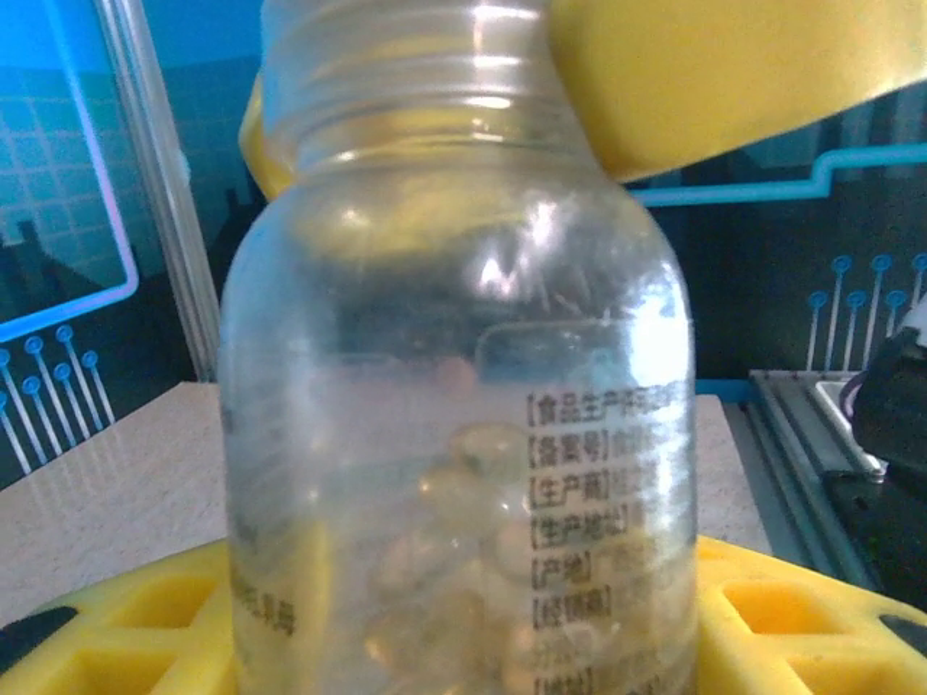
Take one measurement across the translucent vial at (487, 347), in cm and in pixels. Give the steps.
Actual size ≈ 5.1 cm
Edges: (220, 347), (691, 347)
Size in pixels = 691 − 220 = 471 px
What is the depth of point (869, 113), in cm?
53.6
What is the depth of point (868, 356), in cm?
61.2
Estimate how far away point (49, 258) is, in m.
0.61
